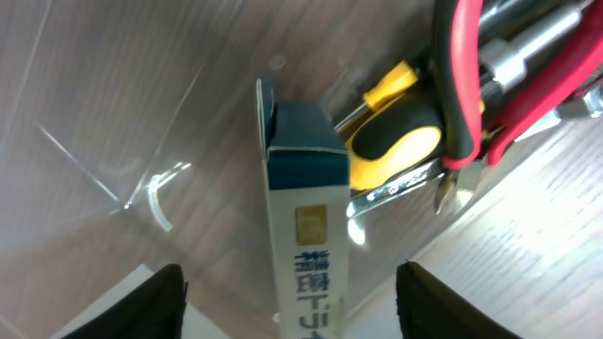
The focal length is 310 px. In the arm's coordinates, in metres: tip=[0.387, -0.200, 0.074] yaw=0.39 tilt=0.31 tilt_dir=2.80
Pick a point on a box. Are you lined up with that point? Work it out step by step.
Box: pixel (304, 154)
Spot straight below the gripper: (336, 193)
Error right in the picture ≈ 0.004 m
Error up in the picture ≈ 0.042 m
Picture right, in the arm's axes = (cos(yaw), sin(yaw)) = (cos(0.39), sin(0.39)) = (0.925, 0.380)
Picture up, in the arm's axes = (-sin(yaw), cos(yaw)) = (-0.380, 0.925)
Move = error right × picture right + error up × picture up = 0.004 × (0.925, 0.380) + 0.042 × (-0.380, 0.925) = (-0.012, 0.040) m
Target = tip + move = (0.387, -0.200) + (-0.012, 0.040) = (0.375, -0.160) m
Distance to move = √((-0.012)² + 0.040²) = 0.042 m
Lined up (within 0.02 m)? 0.042 ≥ 0.02, so no
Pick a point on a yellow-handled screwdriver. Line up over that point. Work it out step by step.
Yellow-handled screwdriver: pixel (400, 78)
Spot straight below the gripper: (336, 193)
Error right in the picture ≈ 0.029 m
Error up in the picture ≈ 0.062 m
Picture right, in the arm's axes = (cos(yaw), sin(yaw)) = (cos(0.39), sin(0.39)) = (0.925, 0.380)
Picture up, in the arm's axes = (-sin(yaw), cos(yaw)) = (-0.380, 0.925)
Move = error right × picture right + error up × picture up = 0.029 × (0.925, 0.380) + 0.062 × (-0.380, 0.925) = (0.003, 0.068) m
Target = tip + move = (0.387, -0.200) + (0.003, 0.068) = (0.390, -0.132) m
Distance to move = √(0.003² + 0.068²) = 0.068 m
Lined up already (within 0.02 m)? 0.068 ≥ 0.02, so no
